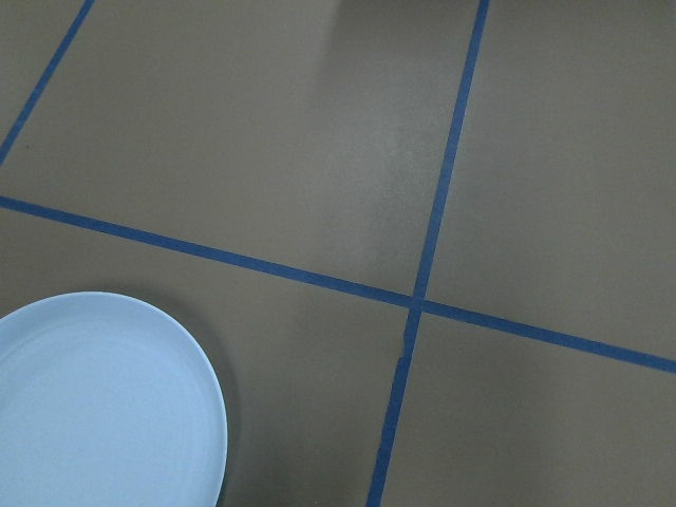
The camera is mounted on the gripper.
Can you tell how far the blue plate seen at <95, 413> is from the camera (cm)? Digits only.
36.9
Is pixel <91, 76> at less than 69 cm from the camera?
yes
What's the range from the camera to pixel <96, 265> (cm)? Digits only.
41.2
